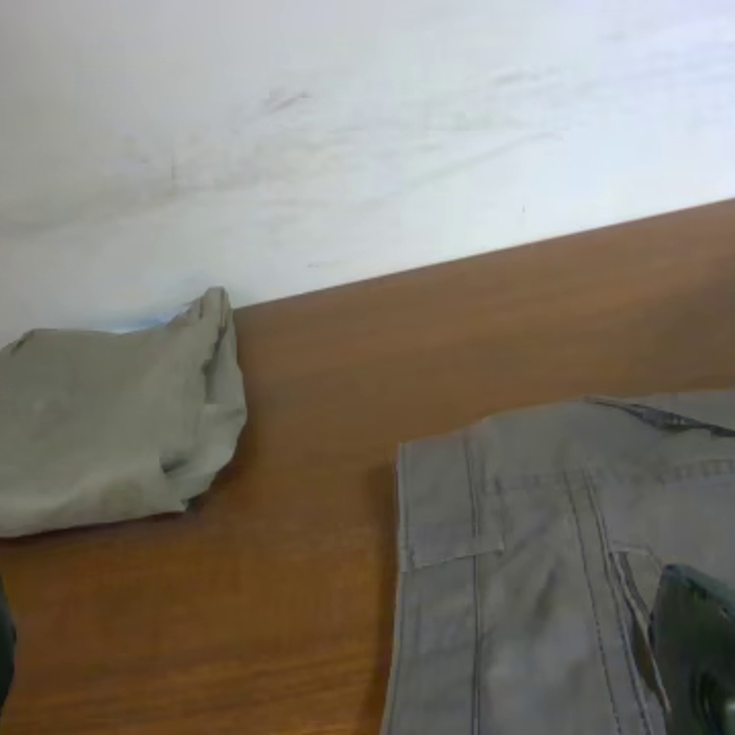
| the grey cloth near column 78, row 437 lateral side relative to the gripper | left |
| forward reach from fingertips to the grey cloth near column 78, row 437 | 319 millimetres |
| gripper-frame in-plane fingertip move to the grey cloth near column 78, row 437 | 179 millimetres to the left; 172 millimetres down |
